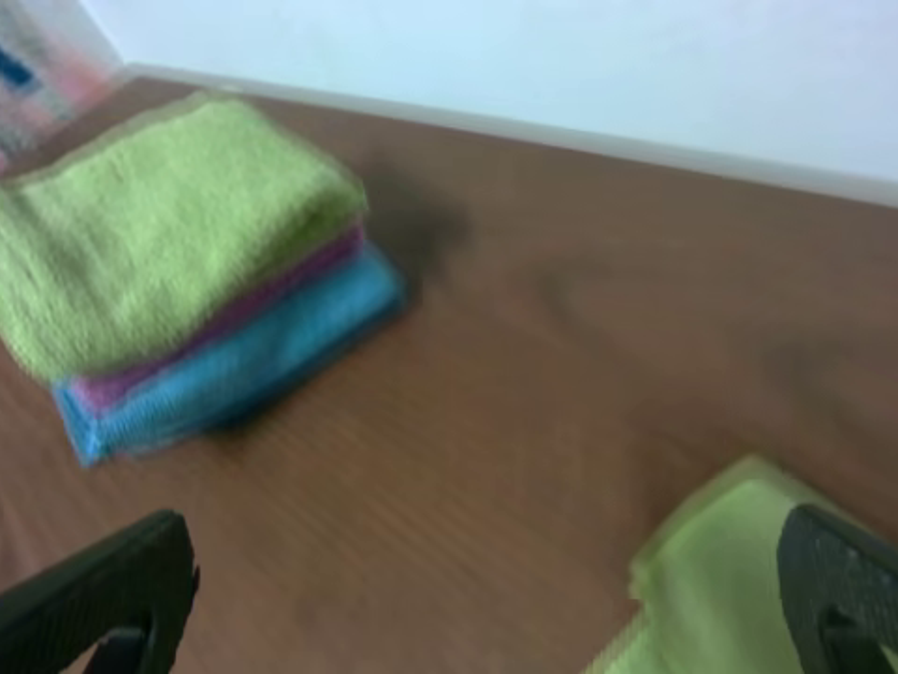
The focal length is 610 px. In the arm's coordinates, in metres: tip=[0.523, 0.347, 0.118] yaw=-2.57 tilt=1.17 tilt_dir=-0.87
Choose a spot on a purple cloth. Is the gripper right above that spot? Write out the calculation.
Purple cloth: at (98, 392)
Where the gripper would land: below the picture
Gap right in the picture ≈ -0.177 m
Gap up in the picture ≈ 0.104 m
Picture right, in the arm's axes = (cos(yaw), sin(yaw)) = (cos(-2.57), sin(-2.57)) = (-0.841, -0.541)
Picture up, in the arm's axes = (-sin(yaw), cos(yaw)) = (0.541, -0.841)
Move = gap right × picture right + gap up × picture up = -0.177 × (-0.841, -0.541) + 0.104 × (0.541, -0.841) = (0.205, 0.008) m
Target = tip + move = (0.523, 0.347) + (0.205, 0.008) = (0.728, 0.355) m
Length of the move = √(0.205² + 0.008²) = 0.205 m
Lined up (within 0.02 m)? 0.205 ≥ 0.02, so no
